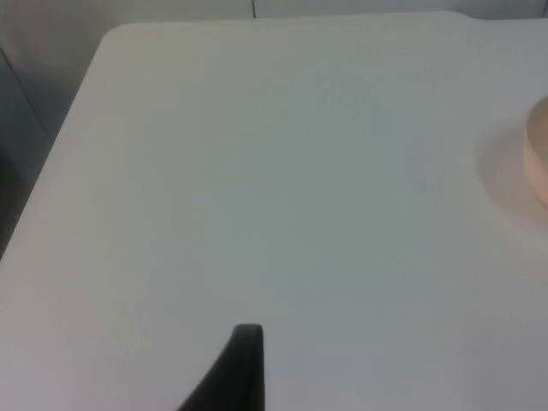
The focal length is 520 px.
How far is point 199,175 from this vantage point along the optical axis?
1.811 ft

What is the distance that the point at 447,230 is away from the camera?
48.7 centimetres

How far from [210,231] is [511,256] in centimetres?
27.3

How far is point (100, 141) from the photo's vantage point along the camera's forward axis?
0.597 metres

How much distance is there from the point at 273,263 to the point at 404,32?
1.316ft

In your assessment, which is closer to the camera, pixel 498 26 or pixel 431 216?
pixel 431 216

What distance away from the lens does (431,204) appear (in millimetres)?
508

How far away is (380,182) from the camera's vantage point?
53.0cm

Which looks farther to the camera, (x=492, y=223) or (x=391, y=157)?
(x=391, y=157)

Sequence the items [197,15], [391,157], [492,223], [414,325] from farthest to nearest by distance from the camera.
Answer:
[197,15] → [391,157] → [492,223] → [414,325]

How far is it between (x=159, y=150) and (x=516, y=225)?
371 millimetres

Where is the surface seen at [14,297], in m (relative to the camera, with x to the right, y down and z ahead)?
(-0.232, 0.073, 0.469)

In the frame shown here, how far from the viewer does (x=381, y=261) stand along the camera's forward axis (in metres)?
0.470

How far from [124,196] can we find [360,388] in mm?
301

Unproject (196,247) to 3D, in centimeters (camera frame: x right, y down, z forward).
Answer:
(-7.6, 3.0, 49.3)

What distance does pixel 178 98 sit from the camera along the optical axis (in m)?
0.639

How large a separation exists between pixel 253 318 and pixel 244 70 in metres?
0.353

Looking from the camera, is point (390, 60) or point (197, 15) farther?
point (197, 15)

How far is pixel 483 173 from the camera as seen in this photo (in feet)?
1.739

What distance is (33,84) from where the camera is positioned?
33.48 inches

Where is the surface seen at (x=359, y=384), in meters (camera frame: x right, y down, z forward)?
(0.062, 0.128, 0.401)

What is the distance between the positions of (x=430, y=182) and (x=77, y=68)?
23.01 inches

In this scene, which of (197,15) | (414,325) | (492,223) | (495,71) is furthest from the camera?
(197,15)
